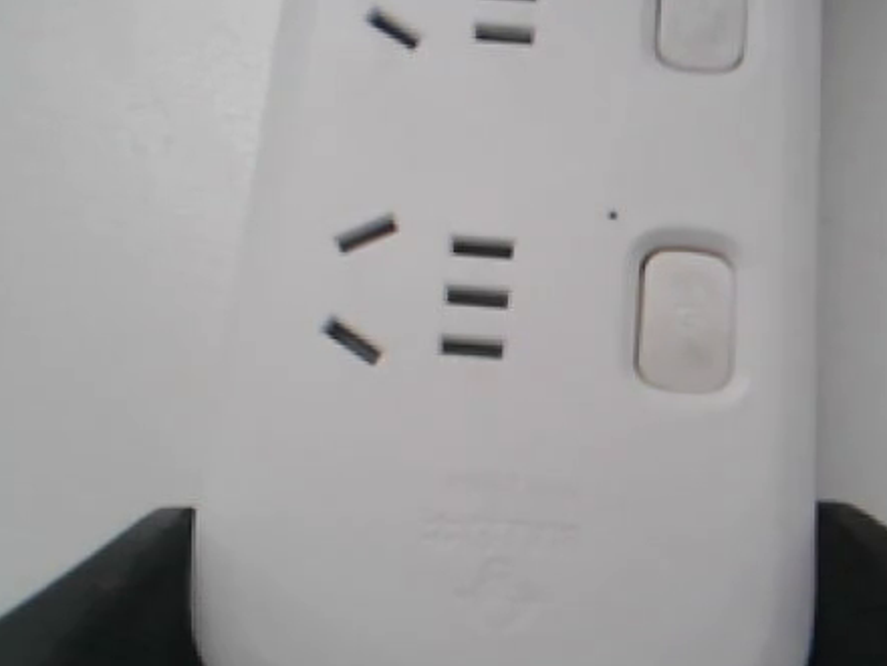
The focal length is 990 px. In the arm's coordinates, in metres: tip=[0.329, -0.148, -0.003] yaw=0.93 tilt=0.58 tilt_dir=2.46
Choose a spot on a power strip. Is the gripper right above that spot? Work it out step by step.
Power strip: pixel (509, 513)
Spot straight below the gripper: (508, 617)
Offset right in the image ≈ 0.000 m
Offset up in the image ≈ 0.012 m
Image right, in the arm's axes = (cos(yaw), sin(yaw)) = (cos(0.93), sin(0.93)) = (0.598, 0.802)
Image up, in the arm's axes = (-sin(yaw), cos(yaw)) = (-0.802, 0.598)
Move = offset right * image right + offset up * image up = 0.000 * (0.598, 0.802) + 0.012 * (-0.802, 0.598) = (-0.010, 0.007) m
New position = tip + move = (0.329, -0.148) + (-0.010, 0.007) = (0.319, -0.141) m
Length of the move = sqrt((-0.010)^2 + 0.007^2) = 0.012 m
Lined up (within 0.02 m)? 0.012 < 0.02, so yes
